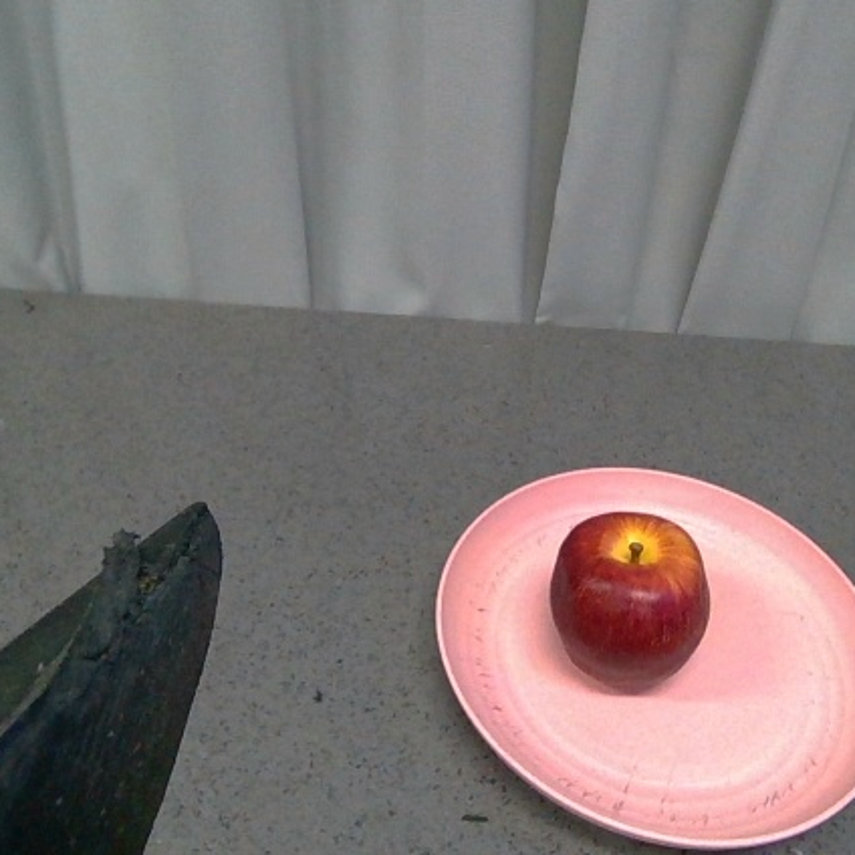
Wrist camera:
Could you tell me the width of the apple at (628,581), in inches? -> About 2.8 inches, judging by the image.
